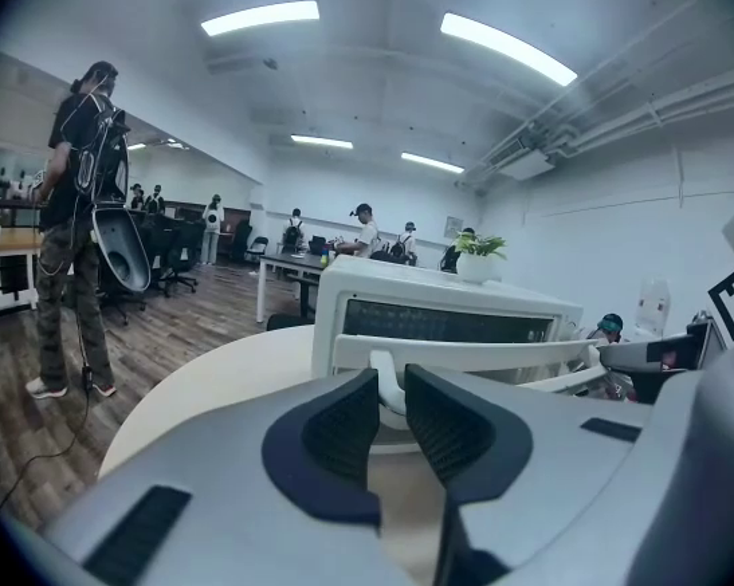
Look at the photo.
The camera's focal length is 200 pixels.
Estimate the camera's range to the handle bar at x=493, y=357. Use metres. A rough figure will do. 0.15
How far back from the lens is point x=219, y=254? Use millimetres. 4422
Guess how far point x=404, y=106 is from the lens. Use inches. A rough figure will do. 93
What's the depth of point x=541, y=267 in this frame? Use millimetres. 2420
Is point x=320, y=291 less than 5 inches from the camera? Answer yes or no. no
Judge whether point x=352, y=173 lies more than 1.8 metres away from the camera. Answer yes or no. yes
